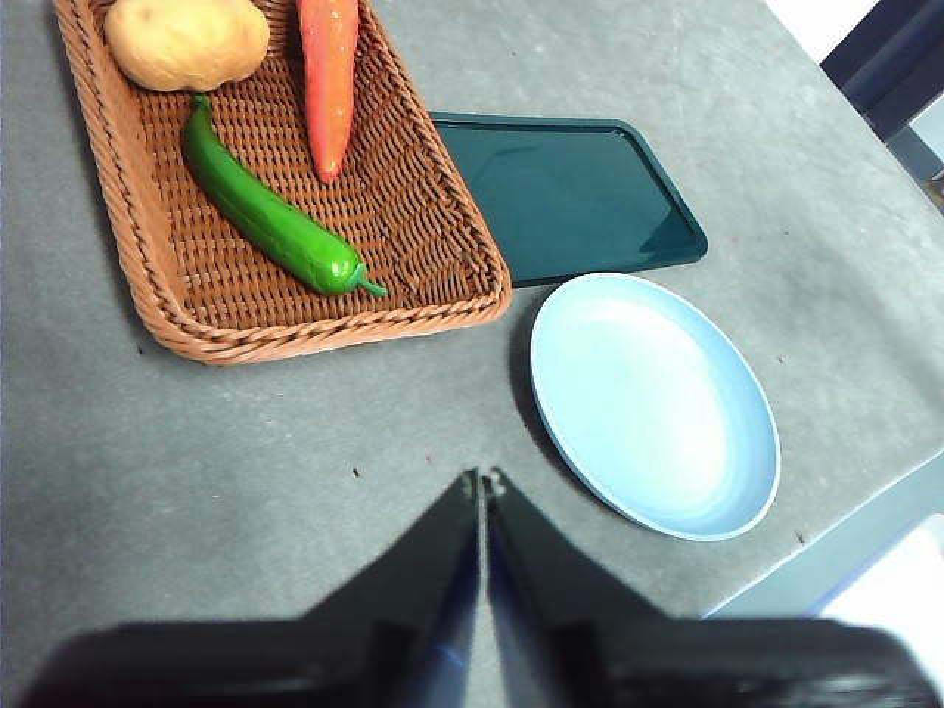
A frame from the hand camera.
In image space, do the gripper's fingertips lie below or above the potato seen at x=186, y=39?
below
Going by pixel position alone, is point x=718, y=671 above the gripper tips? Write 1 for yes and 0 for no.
0
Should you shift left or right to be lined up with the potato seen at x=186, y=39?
left
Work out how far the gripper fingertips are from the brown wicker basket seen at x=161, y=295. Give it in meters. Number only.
0.213
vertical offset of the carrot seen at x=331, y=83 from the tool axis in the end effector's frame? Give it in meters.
0.084 up
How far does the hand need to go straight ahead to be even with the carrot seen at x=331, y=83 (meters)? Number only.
0.347
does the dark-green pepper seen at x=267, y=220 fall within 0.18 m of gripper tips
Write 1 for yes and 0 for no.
0
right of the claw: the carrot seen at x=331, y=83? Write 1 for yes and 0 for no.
0
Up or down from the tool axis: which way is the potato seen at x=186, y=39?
up
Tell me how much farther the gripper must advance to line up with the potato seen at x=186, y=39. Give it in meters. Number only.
0.308
